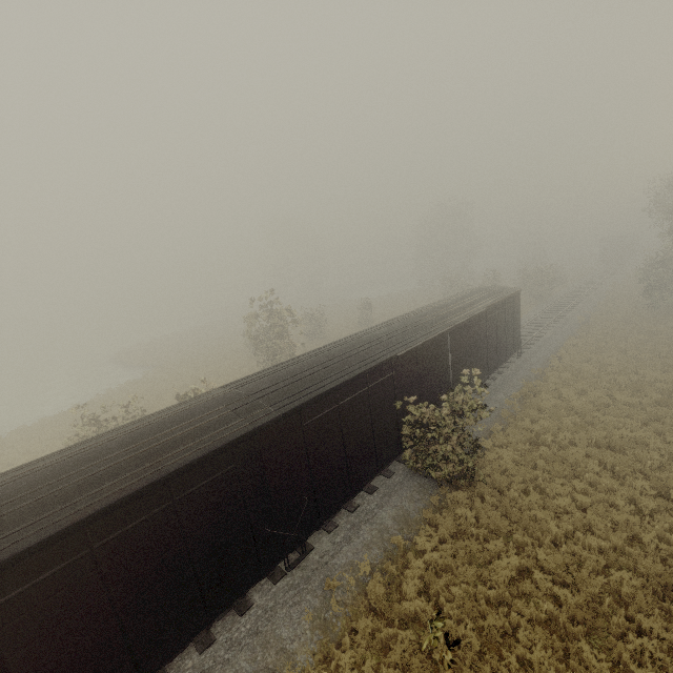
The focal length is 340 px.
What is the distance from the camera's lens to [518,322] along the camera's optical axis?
2031 cm

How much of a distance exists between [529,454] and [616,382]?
974cm

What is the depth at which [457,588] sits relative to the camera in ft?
28.6

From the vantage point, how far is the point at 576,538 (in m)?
9.75

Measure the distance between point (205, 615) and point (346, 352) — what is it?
7.52 metres

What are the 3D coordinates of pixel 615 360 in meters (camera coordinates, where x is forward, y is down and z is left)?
(20.12, 1.42, -16.70)

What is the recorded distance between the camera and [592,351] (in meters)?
22.1

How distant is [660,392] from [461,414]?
1331 cm

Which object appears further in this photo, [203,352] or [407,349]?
[203,352]

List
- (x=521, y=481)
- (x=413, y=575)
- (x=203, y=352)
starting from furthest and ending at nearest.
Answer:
1. (x=203, y=352)
2. (x=521, y=481)
3. (x=413, y=575)

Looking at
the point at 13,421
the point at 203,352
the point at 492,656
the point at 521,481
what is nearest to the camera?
the point at 492,656

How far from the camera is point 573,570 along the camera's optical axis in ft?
27.9

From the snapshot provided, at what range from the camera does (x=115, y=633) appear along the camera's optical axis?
5867 mm

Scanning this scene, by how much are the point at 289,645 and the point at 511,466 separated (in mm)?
9473

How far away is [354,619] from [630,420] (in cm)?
1440

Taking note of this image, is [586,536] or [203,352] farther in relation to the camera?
[203,352]

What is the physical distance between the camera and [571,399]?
1675 centimetres

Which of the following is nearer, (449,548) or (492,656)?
(492,656)

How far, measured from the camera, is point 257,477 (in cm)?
773
